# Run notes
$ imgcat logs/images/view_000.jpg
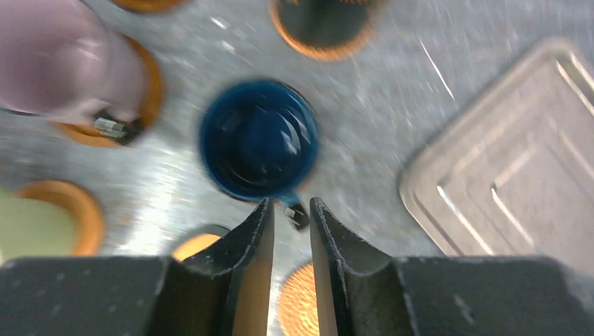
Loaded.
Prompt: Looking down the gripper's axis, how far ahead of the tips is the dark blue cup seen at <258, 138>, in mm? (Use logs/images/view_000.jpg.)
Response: Roughly 128 mm

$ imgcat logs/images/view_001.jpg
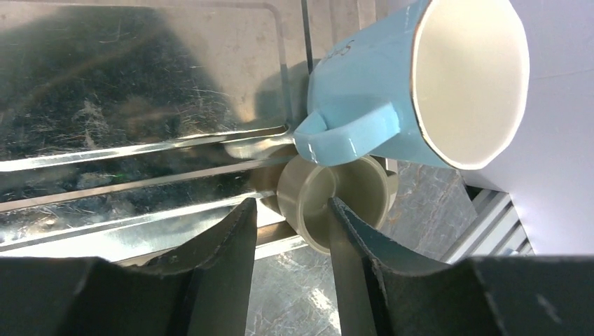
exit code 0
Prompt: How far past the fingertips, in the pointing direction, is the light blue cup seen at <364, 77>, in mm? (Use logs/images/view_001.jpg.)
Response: Roughly 44 mm

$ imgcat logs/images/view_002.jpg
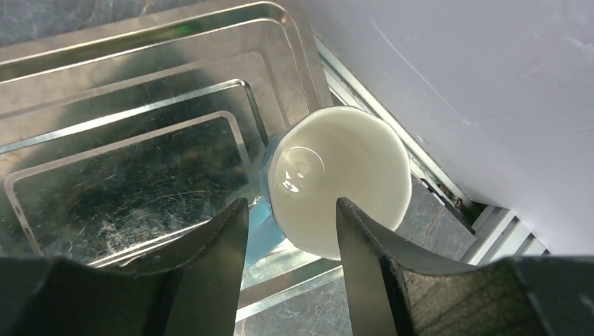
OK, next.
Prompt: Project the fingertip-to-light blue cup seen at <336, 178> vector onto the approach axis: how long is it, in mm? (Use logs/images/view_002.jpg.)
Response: Roughly 40 mm

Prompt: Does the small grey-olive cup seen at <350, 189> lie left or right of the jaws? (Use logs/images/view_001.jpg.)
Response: Right

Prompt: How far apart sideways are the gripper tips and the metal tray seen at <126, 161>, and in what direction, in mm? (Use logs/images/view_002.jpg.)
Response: 135 mm left

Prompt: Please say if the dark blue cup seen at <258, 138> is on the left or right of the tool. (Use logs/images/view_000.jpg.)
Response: Left

